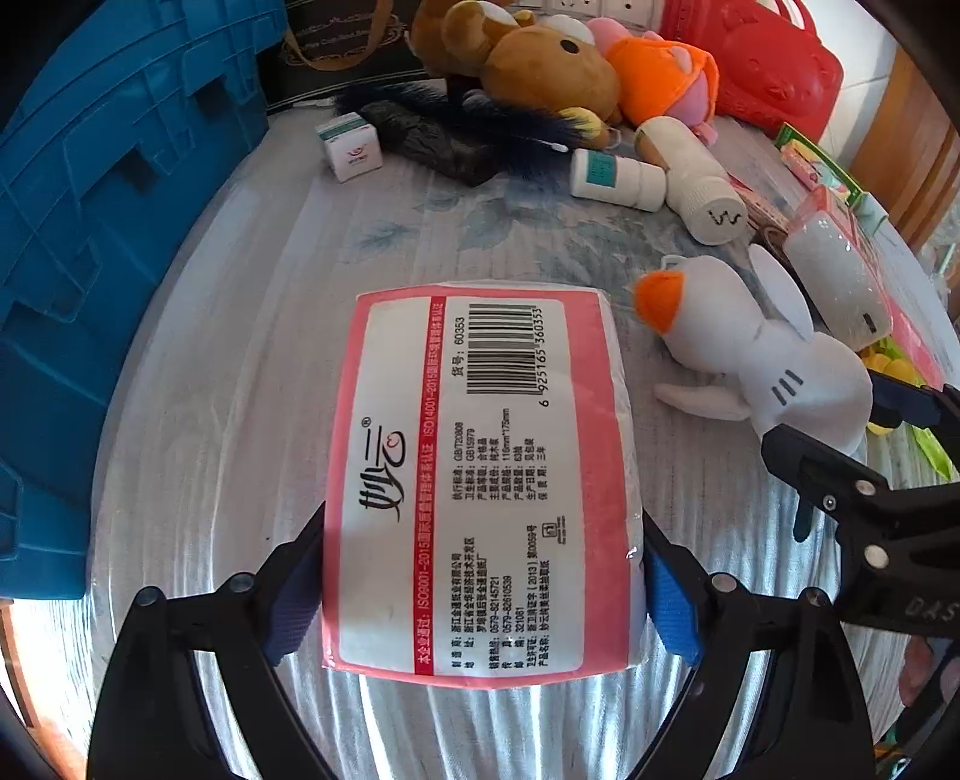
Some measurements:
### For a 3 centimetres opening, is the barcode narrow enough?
yes

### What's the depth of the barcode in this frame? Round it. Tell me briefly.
10 centimetres, roughly.

